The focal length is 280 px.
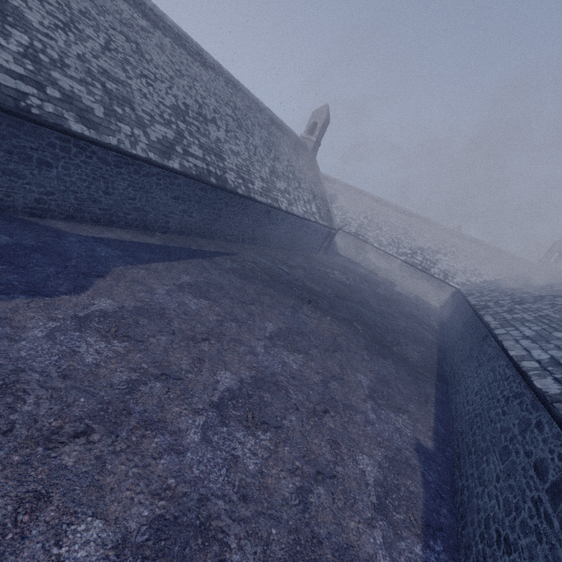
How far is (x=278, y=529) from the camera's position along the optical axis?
383 centimetres

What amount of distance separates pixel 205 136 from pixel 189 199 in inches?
140

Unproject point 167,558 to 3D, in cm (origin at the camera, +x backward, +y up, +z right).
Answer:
(-308, -304, -125)

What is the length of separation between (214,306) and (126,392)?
4.21m

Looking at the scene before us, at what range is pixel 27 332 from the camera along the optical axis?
4.89 meters

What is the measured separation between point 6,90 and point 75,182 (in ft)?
8.54

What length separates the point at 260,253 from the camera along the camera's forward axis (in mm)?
17641

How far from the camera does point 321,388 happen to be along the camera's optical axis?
287 inches

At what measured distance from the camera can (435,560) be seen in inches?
174

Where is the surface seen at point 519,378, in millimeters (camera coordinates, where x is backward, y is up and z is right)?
(-6434, -2242, 5459)

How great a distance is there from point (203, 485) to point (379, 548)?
111 inches

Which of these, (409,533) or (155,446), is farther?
(409,533)

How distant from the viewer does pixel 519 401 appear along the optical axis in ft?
19.1

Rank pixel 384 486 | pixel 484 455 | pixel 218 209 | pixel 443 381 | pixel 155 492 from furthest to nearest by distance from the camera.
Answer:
pixel 218 209, pixel 443 381, pixel 484 455, pixel 384 486, pixel 155 492

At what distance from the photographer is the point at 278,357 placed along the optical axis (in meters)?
7.71

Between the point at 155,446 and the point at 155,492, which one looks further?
the point at 155,446

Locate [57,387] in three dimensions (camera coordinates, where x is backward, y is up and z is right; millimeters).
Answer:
(-4242, -1611, -3374)

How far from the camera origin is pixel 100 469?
3.55 metres

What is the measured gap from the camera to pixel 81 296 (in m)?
6.38

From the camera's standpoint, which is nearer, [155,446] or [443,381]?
[155,446]

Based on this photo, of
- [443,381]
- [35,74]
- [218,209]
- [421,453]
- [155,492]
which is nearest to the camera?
[155,492]

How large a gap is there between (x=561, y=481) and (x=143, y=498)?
5403 millimetres

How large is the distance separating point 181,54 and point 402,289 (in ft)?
95.7
